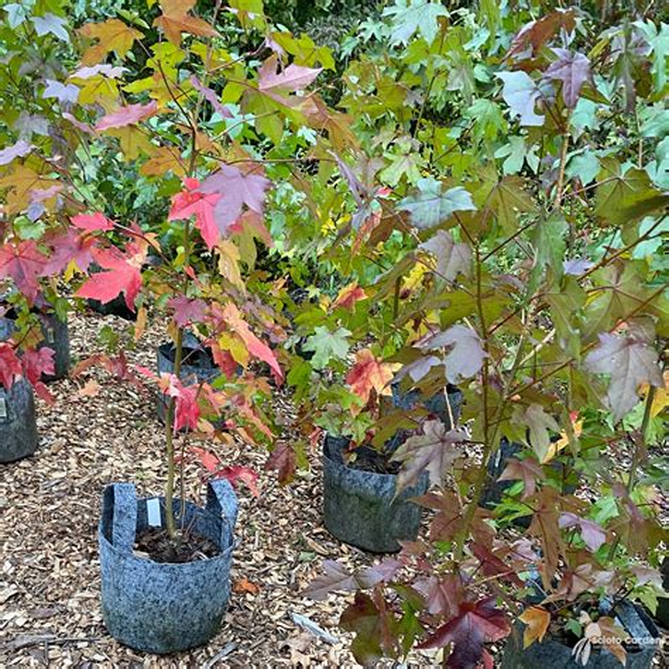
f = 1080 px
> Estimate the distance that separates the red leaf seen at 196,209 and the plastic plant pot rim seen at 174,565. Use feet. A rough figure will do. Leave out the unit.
3
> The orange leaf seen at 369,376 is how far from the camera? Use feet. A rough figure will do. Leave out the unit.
9
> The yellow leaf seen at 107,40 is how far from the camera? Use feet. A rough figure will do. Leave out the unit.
6
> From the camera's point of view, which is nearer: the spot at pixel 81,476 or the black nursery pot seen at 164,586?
black nursery pot seen at 164,586
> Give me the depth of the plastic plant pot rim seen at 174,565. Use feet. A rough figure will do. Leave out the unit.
7
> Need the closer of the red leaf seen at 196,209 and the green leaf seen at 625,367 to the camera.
green leaf
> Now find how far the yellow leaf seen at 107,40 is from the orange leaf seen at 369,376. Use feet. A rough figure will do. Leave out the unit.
3
